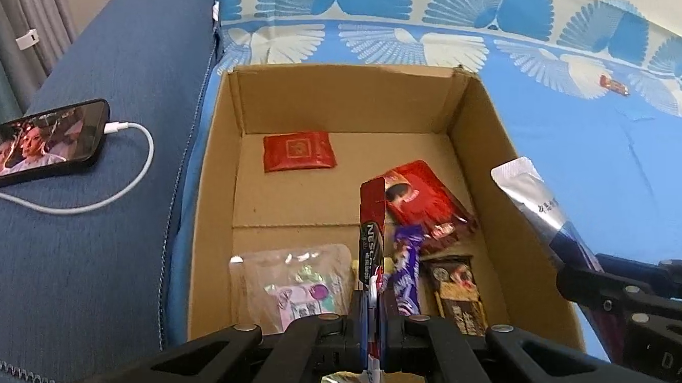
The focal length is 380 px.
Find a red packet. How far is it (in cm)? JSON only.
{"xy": [300, 149], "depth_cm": 43.7}
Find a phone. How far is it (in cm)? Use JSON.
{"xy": [52, 142], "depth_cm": 24.0}
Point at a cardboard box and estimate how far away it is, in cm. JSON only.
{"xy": [385, 117], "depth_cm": 46.0}
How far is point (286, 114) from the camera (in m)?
0.43
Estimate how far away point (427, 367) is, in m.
0.09
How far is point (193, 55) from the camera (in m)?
0.45
